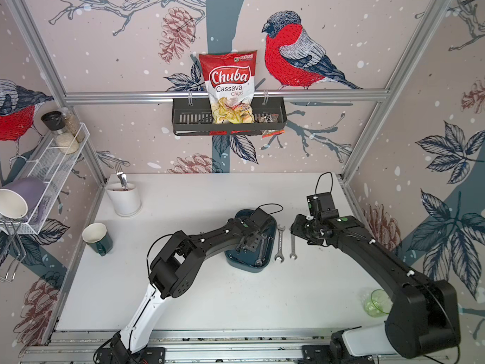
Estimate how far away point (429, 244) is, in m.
0.81
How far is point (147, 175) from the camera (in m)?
1.25
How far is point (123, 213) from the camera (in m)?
1.09
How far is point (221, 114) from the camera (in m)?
0.89
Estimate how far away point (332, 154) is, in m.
1.21
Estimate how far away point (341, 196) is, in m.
1.18
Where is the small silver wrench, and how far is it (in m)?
(293, 254), 0.972 m
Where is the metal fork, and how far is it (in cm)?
(122, 175), 107.7 cm
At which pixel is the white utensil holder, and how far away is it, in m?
(126, 203), 1.029 m
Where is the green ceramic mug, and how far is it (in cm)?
(95, 234), 96.3 cm
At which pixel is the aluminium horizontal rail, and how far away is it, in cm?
(380, 96), 95.2 cm
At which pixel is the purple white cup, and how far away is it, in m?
(15, 201), 0.620 m
